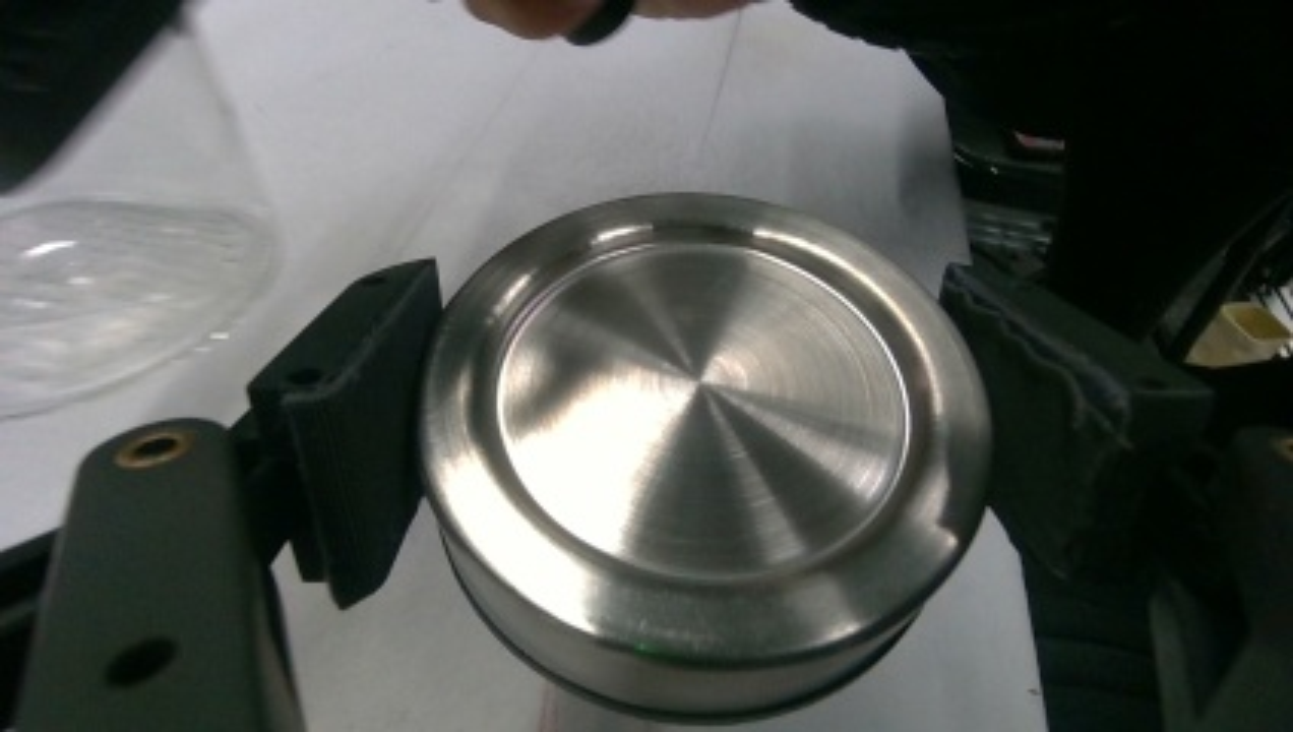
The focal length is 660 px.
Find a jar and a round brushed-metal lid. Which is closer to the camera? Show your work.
Jar: at (123, 300), depth ≈ 21.0 cm
Round brushed-metal lid: at (693, 443), depth ≈ 8.1 cm
Compare the depths: 8.1 < 21.0
Closer to the camera: round brushed-metal lid
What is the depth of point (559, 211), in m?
0.248
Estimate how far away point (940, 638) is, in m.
0.157
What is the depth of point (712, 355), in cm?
8.9
